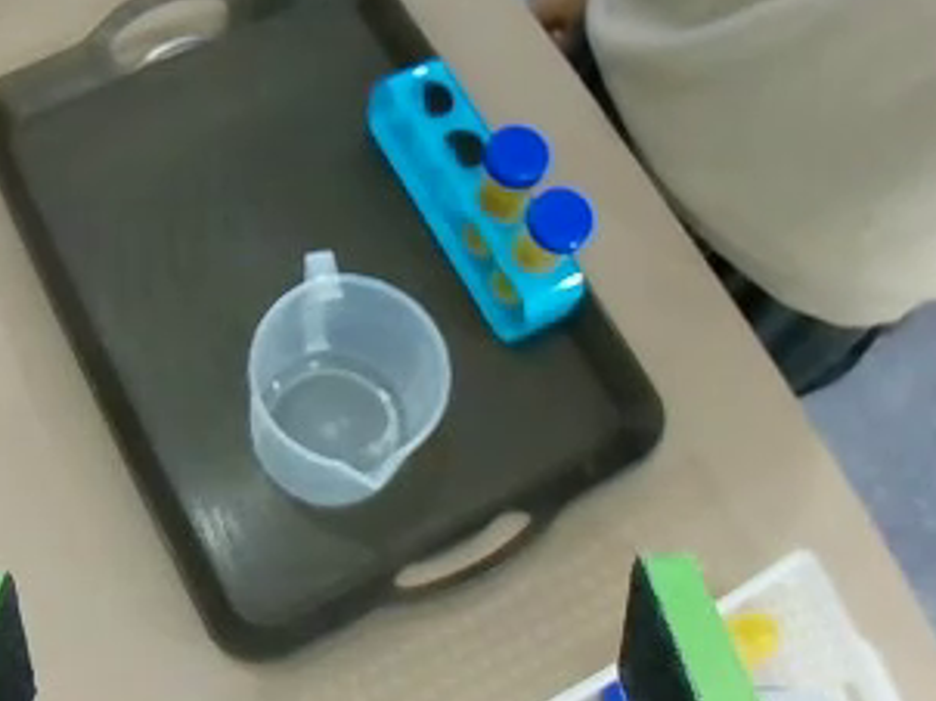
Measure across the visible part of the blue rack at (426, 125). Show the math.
Physical span ≈ 17.3 cm
Opposite edges: (396, 75), (552, 325)
Apparent span = √((552 − 396)² + (325 − 75)²) = 295 px
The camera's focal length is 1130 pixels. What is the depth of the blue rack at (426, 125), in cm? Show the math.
Depth = focal length × physical span ÷ apparent span = 1130 × 17.3 ÷ 295 = 66.3 cm
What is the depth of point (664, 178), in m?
0.758
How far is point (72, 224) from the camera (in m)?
0.672
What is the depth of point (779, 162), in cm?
65.6
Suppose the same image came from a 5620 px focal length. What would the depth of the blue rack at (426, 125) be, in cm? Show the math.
Depth = focal length × physical span ÷ apparent span = 5620 × 17.3 ÷ 295 = 329.6 cm
